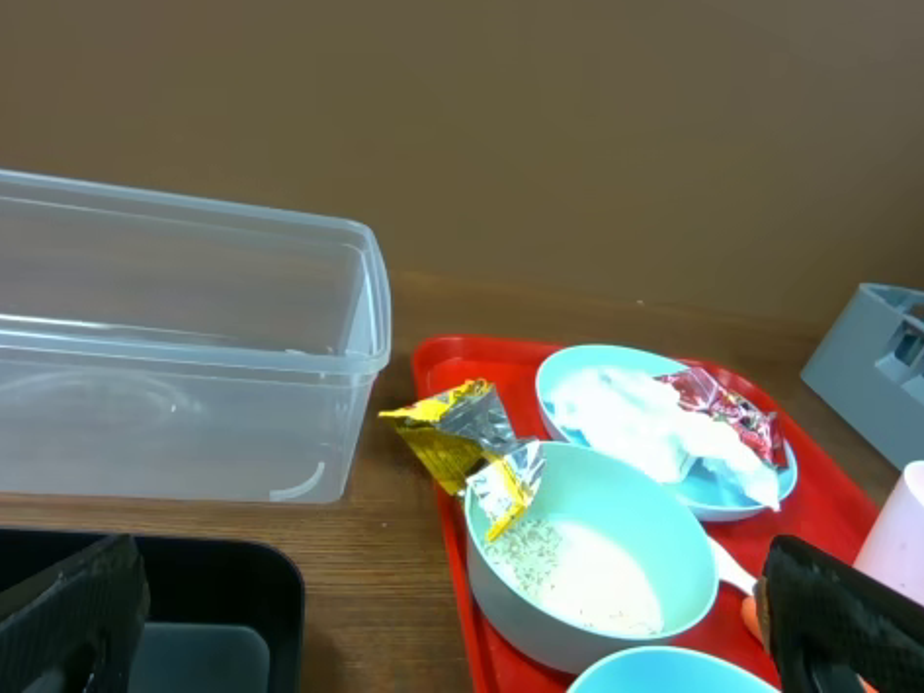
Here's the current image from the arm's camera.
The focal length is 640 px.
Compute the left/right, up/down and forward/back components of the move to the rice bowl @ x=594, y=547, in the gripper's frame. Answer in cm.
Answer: In the end effector's own frame, reaching the rice bowl @ x=594, y=547 takes a move of 7.3 centimeters right, 17.3 centimeters down and 18.4 centimeters forward.
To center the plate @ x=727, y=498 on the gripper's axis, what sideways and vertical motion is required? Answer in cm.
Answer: Aligning the claw with the plate @ x=727, y=498 in the gripper's frame takes 16.5 centimeters right and 18.3 centimeters down.
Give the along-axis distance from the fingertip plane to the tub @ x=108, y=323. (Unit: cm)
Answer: 31.0 centimeters forward.
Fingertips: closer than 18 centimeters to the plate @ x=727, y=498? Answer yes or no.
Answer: No.
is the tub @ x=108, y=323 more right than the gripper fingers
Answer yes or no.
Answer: No.
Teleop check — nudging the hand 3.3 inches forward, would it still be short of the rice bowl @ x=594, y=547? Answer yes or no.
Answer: Yes.
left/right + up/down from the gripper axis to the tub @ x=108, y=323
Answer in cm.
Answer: To line the gripper up with the tub @ x=108, y=323 in its own frame, it should move 23.2 centimeters left and 10.0 centimeters down.
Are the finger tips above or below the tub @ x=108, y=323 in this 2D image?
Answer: In the 2D image, the finger tips are below the tub @ x=108, y=323.
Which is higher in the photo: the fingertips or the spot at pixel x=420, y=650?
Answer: The fingertips are higher in the photo.
